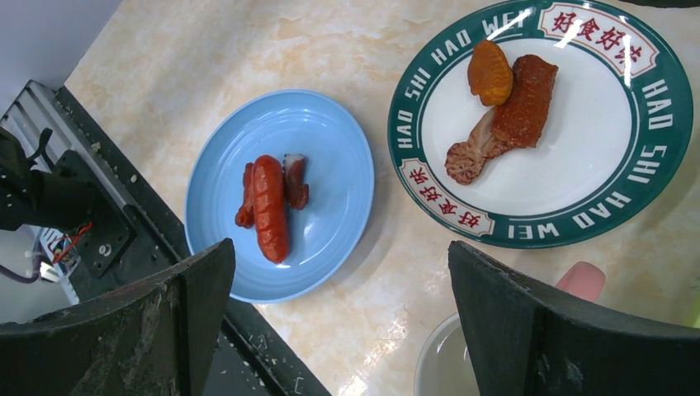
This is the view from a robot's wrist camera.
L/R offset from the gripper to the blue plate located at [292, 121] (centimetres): left by 5.2
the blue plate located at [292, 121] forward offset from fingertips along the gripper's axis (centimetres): 20.7
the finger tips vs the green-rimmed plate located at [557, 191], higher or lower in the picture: lower
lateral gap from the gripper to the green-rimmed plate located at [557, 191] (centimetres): right by 15.3
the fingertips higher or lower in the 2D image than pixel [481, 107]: lower
